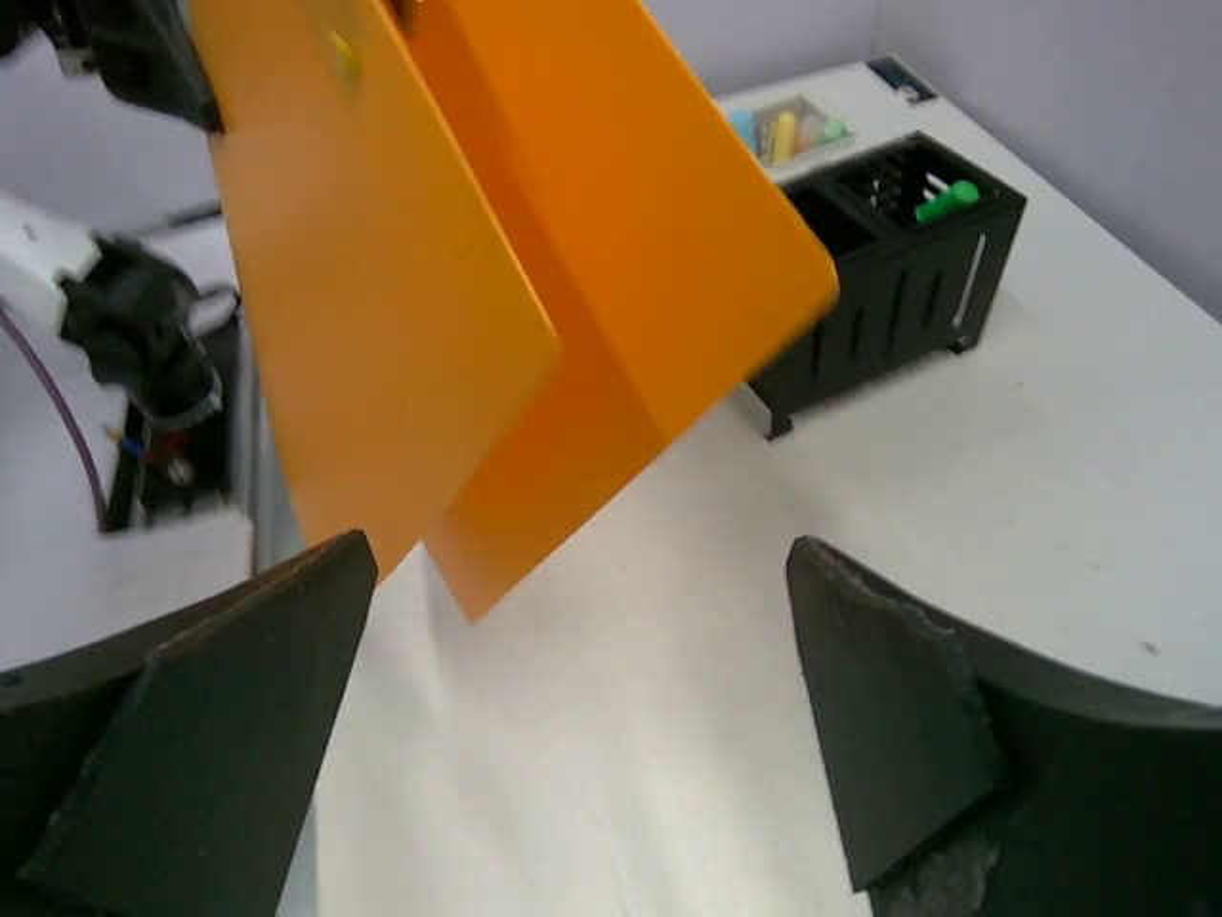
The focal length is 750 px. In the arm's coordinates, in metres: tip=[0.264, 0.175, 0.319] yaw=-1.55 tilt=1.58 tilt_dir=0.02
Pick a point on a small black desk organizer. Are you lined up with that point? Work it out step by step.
Small black desk organizer: pixel (919, 281)
Going straight down, the gripper lands at: (649, 878)
Gap right in the picture ≈ 0.188 m
Gap up in the picture ≈ 0.324 m
Picture right, in the arm's axes = (cos(yaw), sin(yaw)) = (cos(-1.55), sin(-1.55)) = (0.021, -1.000)
Picture up, in the arm's axes = (-sin(yaw), cos(yaw)) = (1.000, 0.021)
Move = gap right * picture right + gap up * picture up = 0.188 * (0.021, -1.000) + 0.324 * (1.000, 0.021) = (0.328, -0.181) m
New position = tip + move = (0.264, 0.175) + (0.328, -0.181) = (0.592, -0.006) m
Length of the move = sqrt(0.328^2 + (-0.181)^2) = 0.375 m
Lined up (within 0.02 m)? 0.375 >= 0.02, so no
